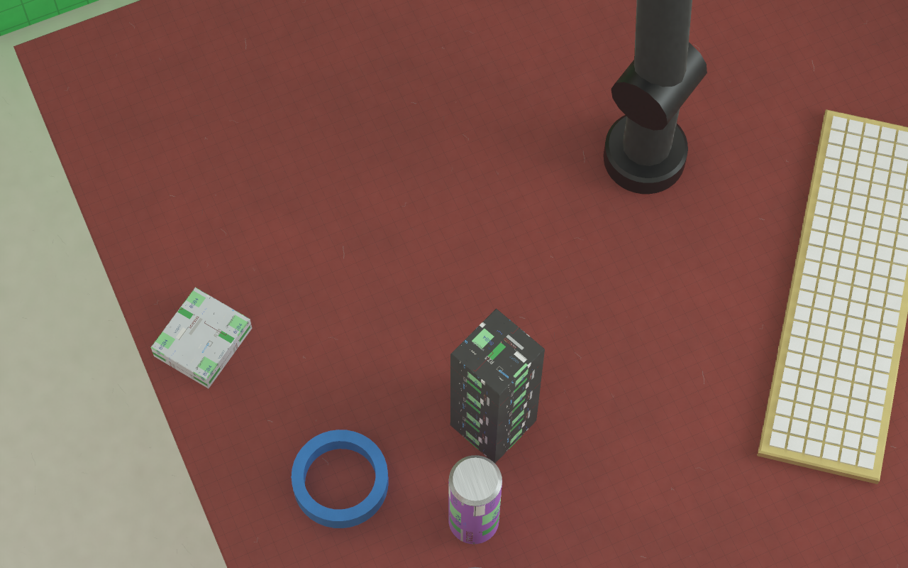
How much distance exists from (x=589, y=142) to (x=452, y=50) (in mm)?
201

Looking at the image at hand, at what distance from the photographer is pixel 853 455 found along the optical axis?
80.44 inches

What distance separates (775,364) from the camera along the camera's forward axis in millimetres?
2093

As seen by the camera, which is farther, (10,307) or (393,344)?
(10,307)

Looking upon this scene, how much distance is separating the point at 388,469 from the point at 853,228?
589 mm

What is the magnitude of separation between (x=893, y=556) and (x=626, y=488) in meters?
0.287

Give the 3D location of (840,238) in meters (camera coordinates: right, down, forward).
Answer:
(0.433, -0.050, 2.151)

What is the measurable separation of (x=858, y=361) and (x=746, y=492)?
0.634ft

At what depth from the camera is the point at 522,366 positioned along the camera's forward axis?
1.888m

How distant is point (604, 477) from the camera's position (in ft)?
6.725

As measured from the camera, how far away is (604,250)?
2163mm

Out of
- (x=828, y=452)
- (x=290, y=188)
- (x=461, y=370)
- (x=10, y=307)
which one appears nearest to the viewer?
(x=461, y=370)

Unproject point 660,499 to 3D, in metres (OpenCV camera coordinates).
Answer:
(0.218, 0.228, 2.040)

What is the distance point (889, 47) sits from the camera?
2.277 meters

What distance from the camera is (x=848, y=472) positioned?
203.9cm

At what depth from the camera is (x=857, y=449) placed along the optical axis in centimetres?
204.9

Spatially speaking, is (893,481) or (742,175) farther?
(742,175)
